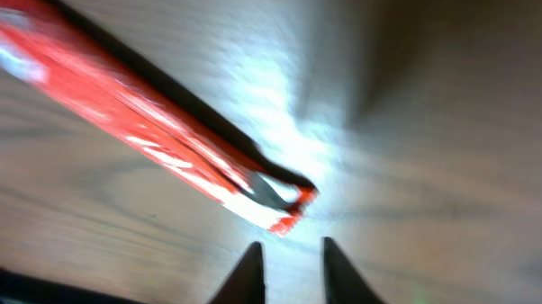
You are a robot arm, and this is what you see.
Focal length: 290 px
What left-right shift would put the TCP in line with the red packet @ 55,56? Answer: Left by 78 mm
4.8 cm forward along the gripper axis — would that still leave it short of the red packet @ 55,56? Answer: No
